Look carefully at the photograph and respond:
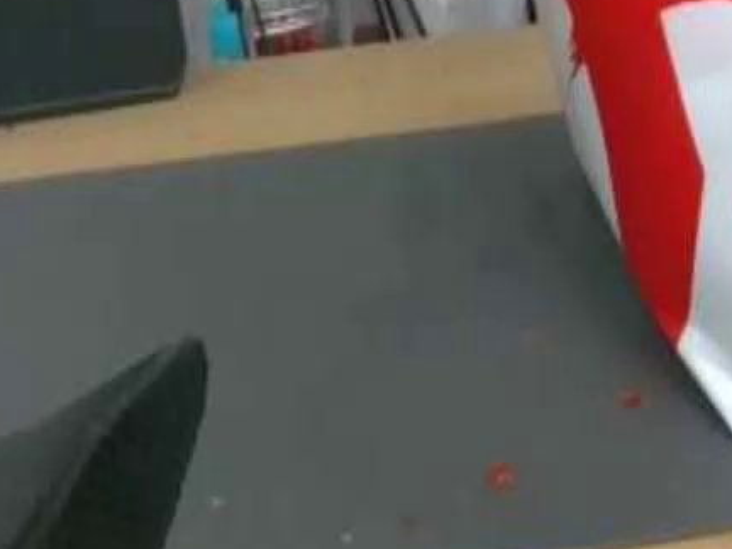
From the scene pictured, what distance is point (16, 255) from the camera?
0.547 meters

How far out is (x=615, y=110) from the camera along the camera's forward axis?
1.084 feet

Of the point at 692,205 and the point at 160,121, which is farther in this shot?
the point at 160,121

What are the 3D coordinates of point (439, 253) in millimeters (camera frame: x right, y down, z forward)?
(44, -8, 481)

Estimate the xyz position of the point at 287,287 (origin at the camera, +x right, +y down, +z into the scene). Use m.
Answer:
(-0.042, 0.006, 0.468)

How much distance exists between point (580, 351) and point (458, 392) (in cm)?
6.2

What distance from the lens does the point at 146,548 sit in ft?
0.344

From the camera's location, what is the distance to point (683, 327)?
32.6 centimetres

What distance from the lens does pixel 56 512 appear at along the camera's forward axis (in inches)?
3.45

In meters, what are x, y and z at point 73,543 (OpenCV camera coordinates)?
(-0.031, 0.022, 0.090)

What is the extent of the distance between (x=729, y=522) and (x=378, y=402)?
0.157 meters

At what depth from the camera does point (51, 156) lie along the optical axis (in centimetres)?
70.1

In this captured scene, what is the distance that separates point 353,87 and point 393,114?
8.7cm

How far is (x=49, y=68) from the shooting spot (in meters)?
0.782

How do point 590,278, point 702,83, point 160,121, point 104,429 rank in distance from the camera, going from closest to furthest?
point 104,429 → point 702,83 → point 590,278 → point 160,121

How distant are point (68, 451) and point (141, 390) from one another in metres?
0.013

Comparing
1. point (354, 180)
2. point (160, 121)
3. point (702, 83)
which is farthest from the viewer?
point (160, 121)

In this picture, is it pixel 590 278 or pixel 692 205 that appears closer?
pixel 692 205

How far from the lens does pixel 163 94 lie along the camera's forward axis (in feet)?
2.626

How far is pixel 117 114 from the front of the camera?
2.575ft

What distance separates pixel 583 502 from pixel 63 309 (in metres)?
0.309

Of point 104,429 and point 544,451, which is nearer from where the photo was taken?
point 104,429

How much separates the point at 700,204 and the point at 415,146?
1.125ft
